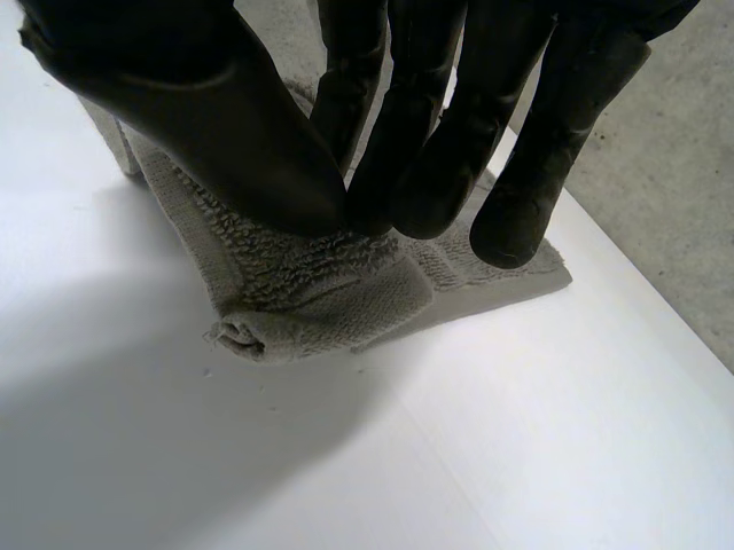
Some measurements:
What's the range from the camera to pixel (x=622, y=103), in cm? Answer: 57.6
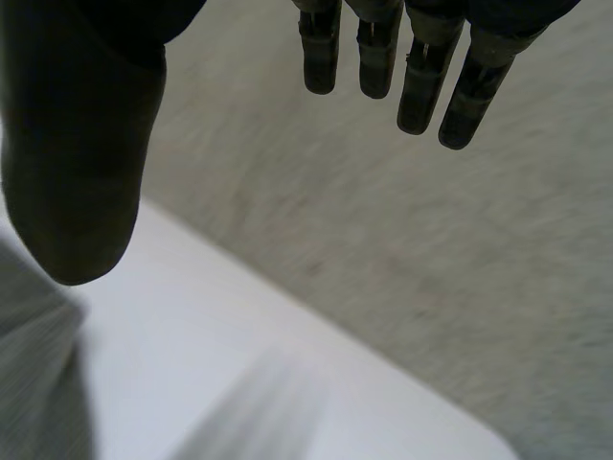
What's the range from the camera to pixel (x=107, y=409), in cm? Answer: 36.3
